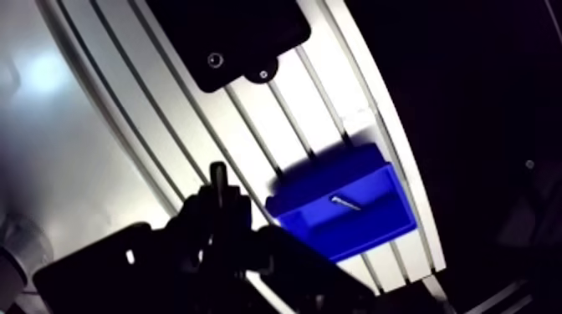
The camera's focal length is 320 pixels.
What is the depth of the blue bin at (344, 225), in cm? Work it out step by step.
Real size ~ 12.5 cm
Edge pixels: (320, 164), (358, 253)
Size in pixels = sqrt((358 - 320)**2 + (253 - 164)**2) = 97 px
Distance from the camera = focal length * real size / size in pixels = 320 * 12.5 / 97 = 41.2 cm
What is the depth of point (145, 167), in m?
0.446
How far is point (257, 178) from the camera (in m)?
0.439
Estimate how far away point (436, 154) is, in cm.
102.3
